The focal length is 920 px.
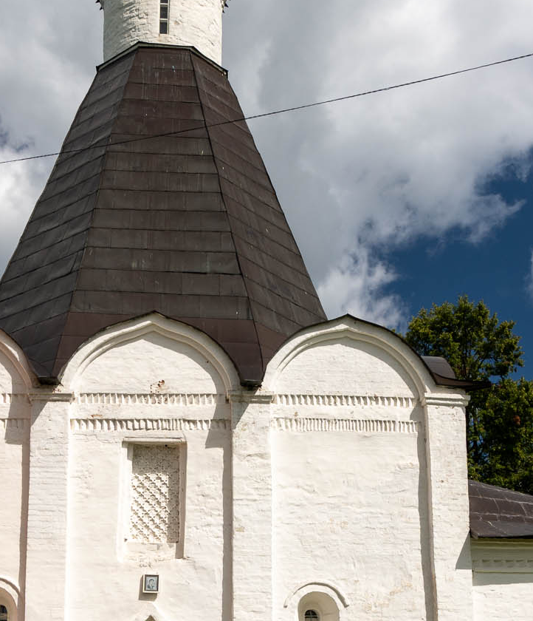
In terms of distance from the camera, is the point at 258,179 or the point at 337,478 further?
the point at 258,179

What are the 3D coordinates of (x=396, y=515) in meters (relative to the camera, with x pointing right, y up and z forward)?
(1.56, -2.47, 10.98)

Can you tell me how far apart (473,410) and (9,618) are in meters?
16.4

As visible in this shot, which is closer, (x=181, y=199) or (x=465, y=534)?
(x=465, y=534)

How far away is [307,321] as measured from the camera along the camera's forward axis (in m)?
13.5

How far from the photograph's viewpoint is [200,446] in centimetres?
1099

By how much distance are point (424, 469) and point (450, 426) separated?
634 millimetres

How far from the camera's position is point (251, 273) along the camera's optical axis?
42.3 ft

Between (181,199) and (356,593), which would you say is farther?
(181,199)

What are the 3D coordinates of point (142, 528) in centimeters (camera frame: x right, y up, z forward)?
(-148, -260, 1076)

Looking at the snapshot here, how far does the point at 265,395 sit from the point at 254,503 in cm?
132

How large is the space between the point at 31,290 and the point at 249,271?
3012 millimetres

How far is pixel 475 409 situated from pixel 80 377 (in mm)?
15368

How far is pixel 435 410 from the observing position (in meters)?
11.4

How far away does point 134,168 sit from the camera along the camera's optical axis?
13.7 meters

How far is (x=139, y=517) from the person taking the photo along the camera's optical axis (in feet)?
35.4

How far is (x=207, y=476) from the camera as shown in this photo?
35.6 ft

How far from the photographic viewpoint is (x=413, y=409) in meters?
11.5

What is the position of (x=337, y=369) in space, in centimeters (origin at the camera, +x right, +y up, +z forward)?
(87, -75, 1157)

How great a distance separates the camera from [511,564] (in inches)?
436

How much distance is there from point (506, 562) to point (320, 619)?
2366 millimetres
